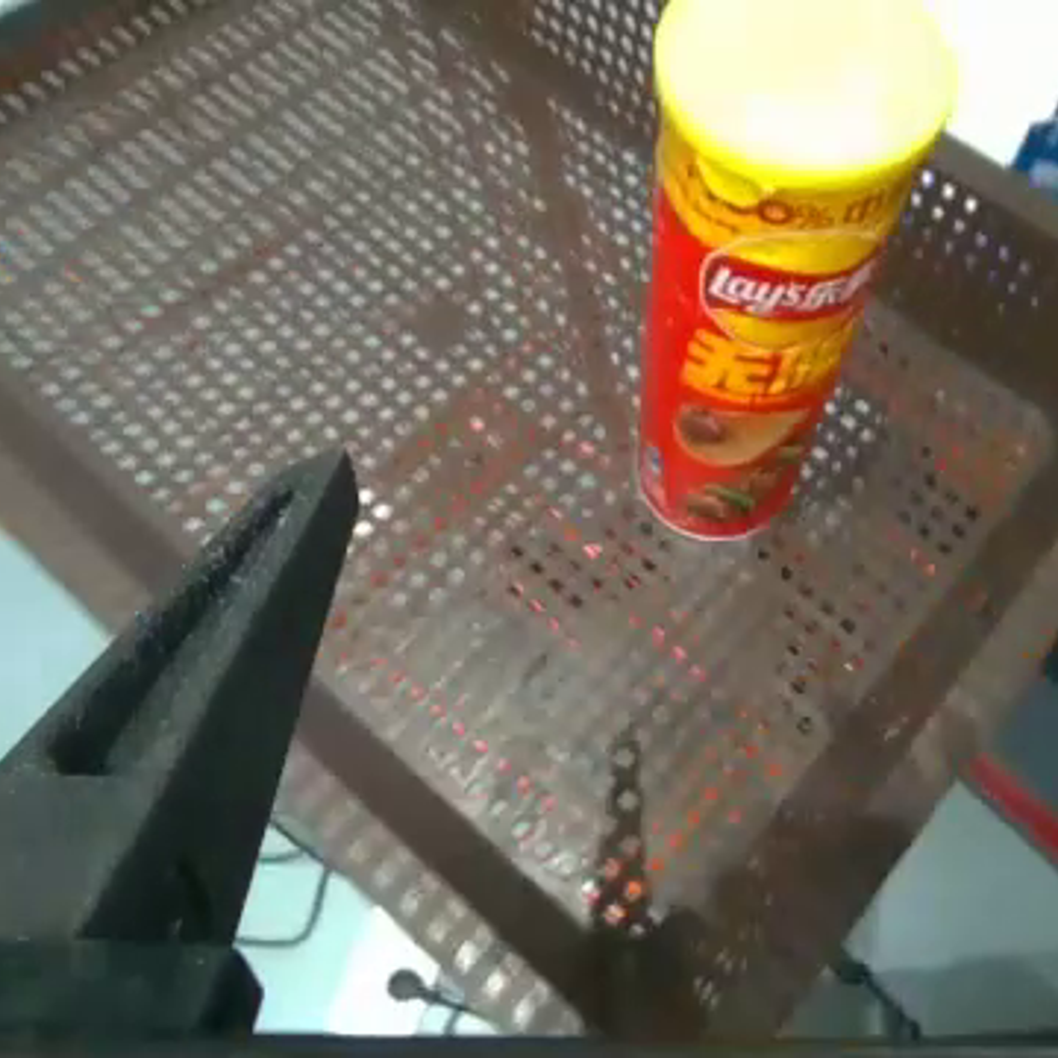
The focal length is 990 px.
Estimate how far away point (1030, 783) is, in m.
1.06
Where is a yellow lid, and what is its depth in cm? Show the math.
Location: (806, 83)
Edges: (659, 94), (953, 94)
Span in the image = 953 - 659 = 294 px
Actual span ≈ 6.9 cm
Depth = focal length × actual span / span in the image = 990 × 6.9 / 294 = 23.2 cm
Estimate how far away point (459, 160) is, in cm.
47.7
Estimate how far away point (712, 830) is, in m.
0.37
